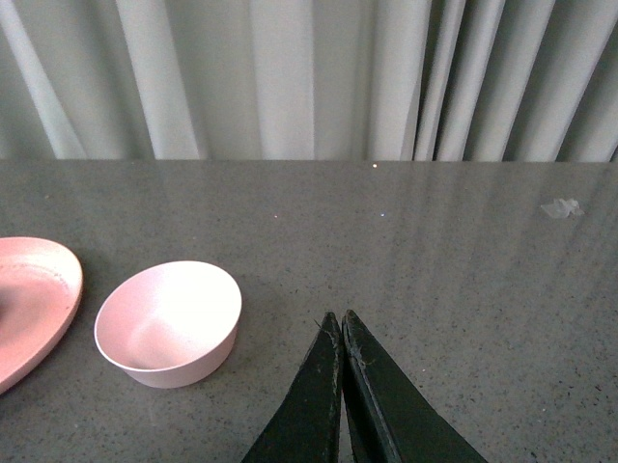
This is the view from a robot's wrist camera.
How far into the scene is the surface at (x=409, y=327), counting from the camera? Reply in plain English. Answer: The surface at (x=409, y=327) sits 14.4 inches from the camera.
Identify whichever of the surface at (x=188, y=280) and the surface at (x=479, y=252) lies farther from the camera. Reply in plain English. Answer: In terms of distance to the camera, between the surface at (x=188, y=280) and the surface at (x=479, y=252) the larger belongs to the surface at (x=479, y=252).
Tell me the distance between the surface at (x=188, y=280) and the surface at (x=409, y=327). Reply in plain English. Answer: Measured in 3D, the distance from the surface at (x=188, y=280) to the surface at (x=409, y=327) is 8.6 inches.
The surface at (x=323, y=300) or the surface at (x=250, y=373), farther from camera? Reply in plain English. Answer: Between the surface at (x=323, y=300) and the surface at (x=250, y=373), the greater distance from the camera belongs to the surface at (x=323, y=300).
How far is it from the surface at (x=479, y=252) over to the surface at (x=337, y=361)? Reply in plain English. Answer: Between the surface at (x=479, y=252) and the surface at (x=337, y=361), the distance is 16.9 inches.
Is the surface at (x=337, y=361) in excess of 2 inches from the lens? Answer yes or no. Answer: yes
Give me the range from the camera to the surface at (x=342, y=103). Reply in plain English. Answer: Measured from the camera, the surface at (x=342, y=103) is 23.7 inches away.
